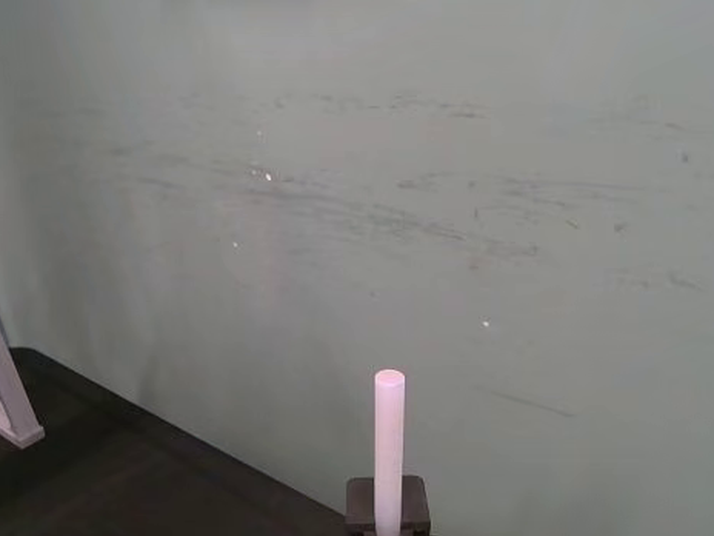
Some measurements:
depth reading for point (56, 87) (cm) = 104.7
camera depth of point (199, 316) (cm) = 102.1
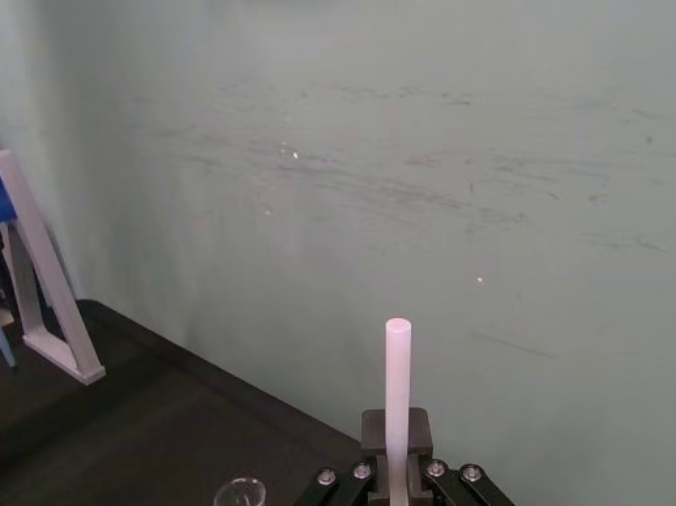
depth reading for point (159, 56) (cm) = 94.4
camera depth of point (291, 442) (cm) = 52.5
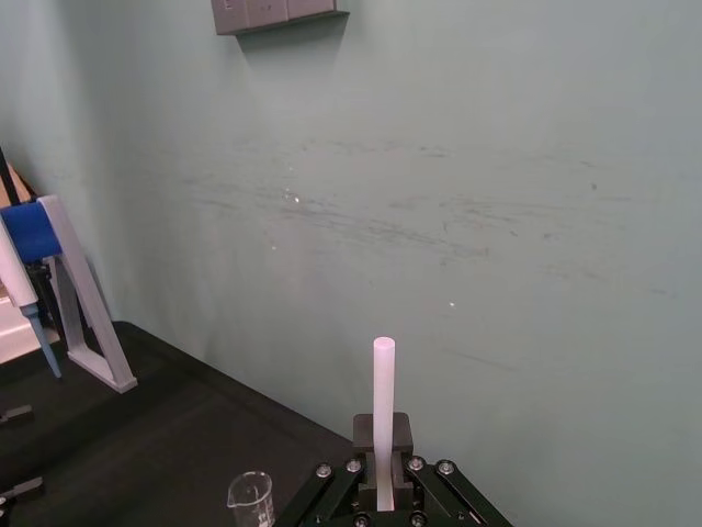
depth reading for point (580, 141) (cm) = 50.3
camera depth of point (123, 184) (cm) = 120.1
